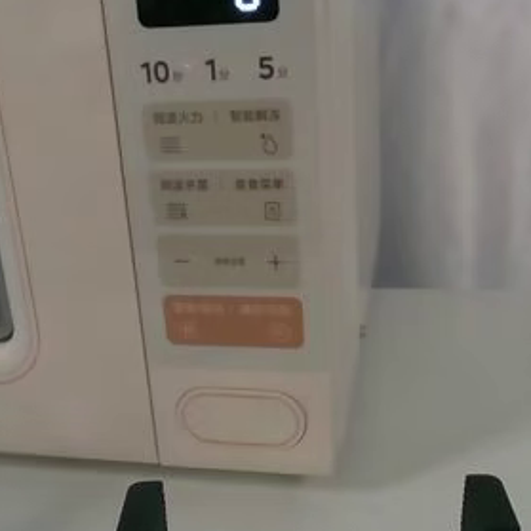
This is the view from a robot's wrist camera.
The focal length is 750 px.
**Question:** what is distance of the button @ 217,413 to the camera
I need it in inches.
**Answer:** 12.8 inches

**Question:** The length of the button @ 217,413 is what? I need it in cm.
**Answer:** 5.6 centimeters

